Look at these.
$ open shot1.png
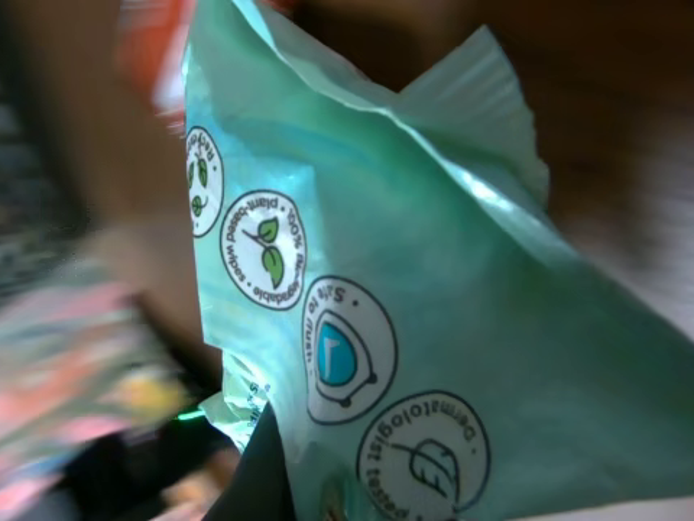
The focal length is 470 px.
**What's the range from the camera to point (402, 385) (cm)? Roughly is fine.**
7

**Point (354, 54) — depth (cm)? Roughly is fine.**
12

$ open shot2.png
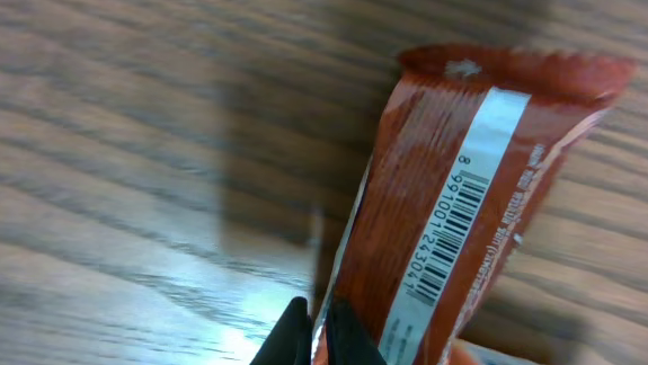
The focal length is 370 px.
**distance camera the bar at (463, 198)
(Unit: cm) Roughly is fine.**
7

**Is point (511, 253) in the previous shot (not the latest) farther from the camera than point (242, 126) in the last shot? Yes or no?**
no

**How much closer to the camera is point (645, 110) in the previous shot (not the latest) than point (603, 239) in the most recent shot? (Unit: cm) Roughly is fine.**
4

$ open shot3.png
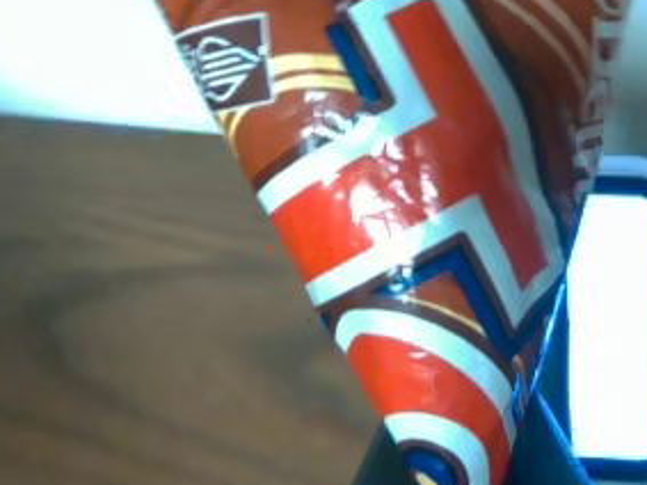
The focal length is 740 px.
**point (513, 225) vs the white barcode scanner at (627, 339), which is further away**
white barcode scanner at (627, 339)

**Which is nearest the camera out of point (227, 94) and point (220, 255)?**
point (227, 94)

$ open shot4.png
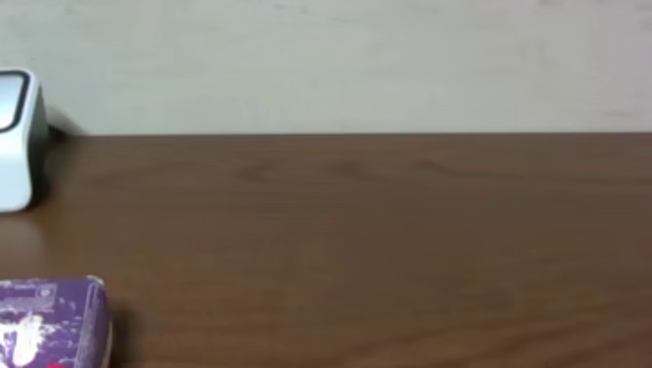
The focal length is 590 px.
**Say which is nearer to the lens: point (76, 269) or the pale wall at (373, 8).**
point (76, 269)

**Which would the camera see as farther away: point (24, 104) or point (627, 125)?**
point (627, 125)

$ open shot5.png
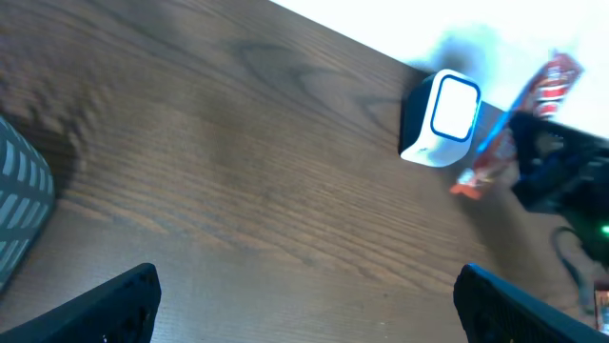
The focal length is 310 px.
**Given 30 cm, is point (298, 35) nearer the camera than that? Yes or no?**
no

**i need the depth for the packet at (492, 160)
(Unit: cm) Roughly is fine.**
35

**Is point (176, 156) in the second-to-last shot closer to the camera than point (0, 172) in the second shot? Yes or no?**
no

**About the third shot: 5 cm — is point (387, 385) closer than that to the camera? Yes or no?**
no

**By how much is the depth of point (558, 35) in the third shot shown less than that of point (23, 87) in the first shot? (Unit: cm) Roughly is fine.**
30

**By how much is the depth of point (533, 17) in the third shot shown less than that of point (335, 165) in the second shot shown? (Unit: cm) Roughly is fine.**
4

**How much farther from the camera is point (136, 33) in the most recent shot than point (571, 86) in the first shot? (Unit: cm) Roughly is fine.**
29

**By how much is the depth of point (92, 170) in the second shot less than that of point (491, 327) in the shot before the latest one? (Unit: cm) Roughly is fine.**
26

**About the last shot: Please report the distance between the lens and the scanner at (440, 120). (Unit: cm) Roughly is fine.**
43

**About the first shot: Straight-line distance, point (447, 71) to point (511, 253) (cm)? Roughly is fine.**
4

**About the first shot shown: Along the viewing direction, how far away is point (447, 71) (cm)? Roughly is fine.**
10

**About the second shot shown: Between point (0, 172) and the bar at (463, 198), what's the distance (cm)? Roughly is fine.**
12

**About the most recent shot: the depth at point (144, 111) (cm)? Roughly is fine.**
36

